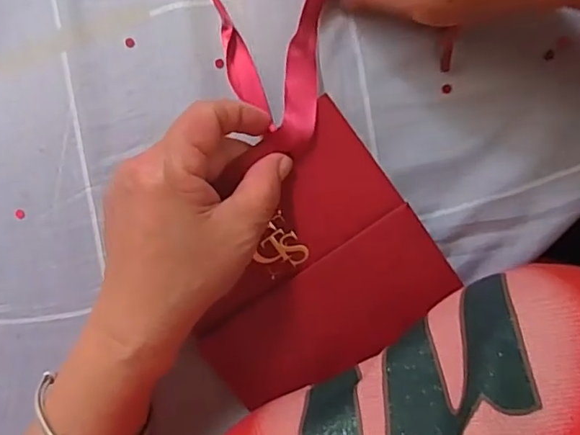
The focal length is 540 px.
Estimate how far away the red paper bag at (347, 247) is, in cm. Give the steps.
Opposite edges: (202, 354), (407, 204)
Real span: about 13.5 cm
Apparent span = sqrt((407 - 202)^2 + (354 - 204)^2) = 254 px
Distance from the camera = focal length * real span / apparent span = 540 * 13.5 / 254 = 28.7 cm
